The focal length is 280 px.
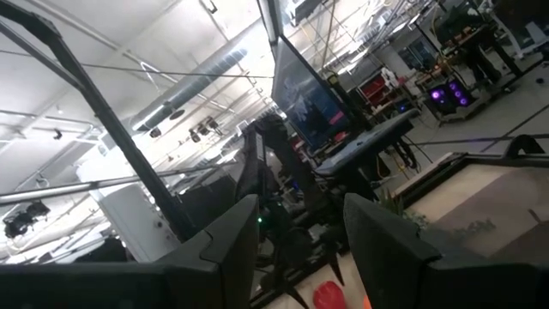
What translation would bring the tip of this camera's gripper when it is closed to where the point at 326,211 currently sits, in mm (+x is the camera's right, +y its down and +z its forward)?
(123, 127, 622)

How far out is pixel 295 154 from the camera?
2.459 feet

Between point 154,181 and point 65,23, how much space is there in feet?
7.715

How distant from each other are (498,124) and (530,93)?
2.333 feet

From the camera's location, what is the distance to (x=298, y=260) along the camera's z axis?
502 mm

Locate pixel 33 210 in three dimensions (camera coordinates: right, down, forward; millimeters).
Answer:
(-3208, 721, 3651)

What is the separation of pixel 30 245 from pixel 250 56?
4.188 metres

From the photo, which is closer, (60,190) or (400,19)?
(60,190)

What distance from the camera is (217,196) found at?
4.694 m

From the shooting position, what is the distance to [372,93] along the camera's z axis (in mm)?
4700

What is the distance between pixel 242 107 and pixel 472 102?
3.548m

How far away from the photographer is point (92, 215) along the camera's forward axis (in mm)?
4342

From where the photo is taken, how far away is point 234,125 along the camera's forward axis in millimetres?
4884

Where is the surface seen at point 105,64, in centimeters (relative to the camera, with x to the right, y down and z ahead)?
(-177.1, -94.9, 287.3)

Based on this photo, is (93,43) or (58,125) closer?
(93,43)

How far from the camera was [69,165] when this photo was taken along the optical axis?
12.015ft

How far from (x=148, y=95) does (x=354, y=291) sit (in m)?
3.883

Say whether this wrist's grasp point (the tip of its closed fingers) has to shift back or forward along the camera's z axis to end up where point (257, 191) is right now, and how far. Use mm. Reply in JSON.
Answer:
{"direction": "forward", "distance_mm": 433}

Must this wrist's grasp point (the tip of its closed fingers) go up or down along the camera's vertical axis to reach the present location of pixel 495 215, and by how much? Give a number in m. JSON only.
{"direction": "down", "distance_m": 0.068}

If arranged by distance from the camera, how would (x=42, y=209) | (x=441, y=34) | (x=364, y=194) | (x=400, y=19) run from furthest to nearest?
1. (x=400, y=19)
2. (x=441, y=34)
3. (x=42, y=209)
4. (x=364, y=194)

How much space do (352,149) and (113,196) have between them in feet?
12.262

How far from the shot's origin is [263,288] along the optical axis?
1.670ft

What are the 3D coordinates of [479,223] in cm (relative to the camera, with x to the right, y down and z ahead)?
(29.7, 9.8, 40.2)

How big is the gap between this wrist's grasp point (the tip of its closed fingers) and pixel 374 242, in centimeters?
3.4

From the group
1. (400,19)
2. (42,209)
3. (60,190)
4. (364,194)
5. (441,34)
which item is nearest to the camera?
(364,194)

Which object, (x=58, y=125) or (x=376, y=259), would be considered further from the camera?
(x=58, y=125)

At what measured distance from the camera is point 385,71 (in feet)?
15.384
